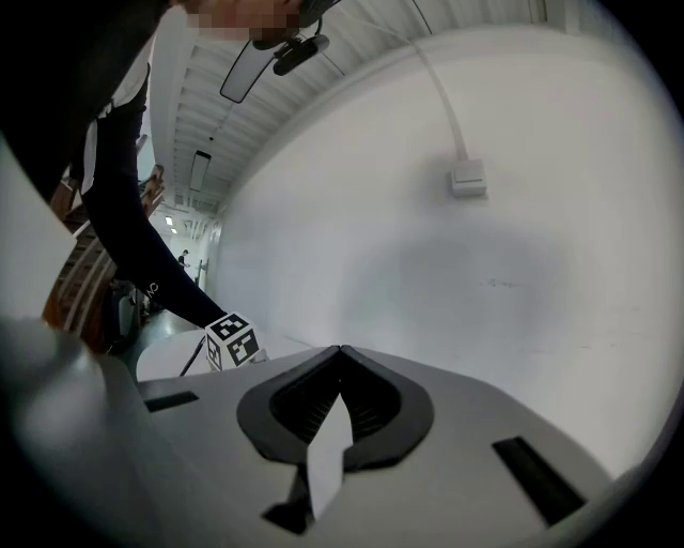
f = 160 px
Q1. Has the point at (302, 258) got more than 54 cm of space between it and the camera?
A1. yes

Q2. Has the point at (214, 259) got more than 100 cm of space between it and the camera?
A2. yes

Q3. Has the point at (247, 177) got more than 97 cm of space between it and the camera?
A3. yes

